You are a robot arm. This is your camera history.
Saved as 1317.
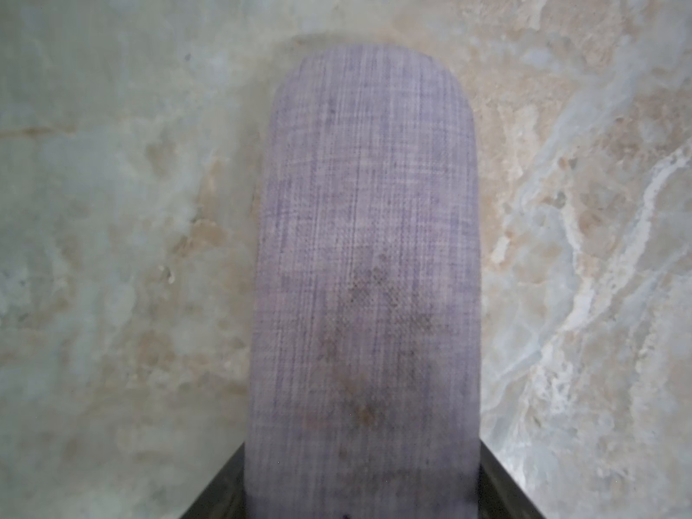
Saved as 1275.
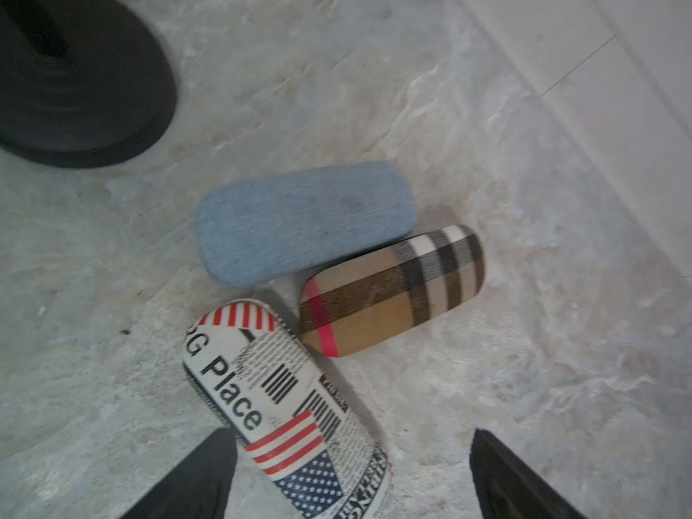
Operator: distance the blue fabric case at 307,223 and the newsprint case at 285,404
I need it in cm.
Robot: 10.4 cm
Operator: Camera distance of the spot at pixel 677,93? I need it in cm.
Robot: 30.6 cm
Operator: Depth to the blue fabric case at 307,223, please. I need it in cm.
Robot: 19.2 cm
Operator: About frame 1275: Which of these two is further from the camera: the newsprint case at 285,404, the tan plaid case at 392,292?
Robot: the tan plaid case
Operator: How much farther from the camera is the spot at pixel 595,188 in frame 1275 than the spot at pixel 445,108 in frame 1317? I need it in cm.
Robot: 27.3 cm
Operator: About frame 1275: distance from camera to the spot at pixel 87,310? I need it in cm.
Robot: 17.4 cm
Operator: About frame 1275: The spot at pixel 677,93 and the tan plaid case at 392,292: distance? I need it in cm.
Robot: 39.0 cm
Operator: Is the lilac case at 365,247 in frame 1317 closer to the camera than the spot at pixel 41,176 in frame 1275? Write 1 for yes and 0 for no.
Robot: 1
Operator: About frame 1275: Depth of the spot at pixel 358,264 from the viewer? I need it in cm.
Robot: 19.8 cm
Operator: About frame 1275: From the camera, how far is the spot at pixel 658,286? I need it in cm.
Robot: 35.3 cm
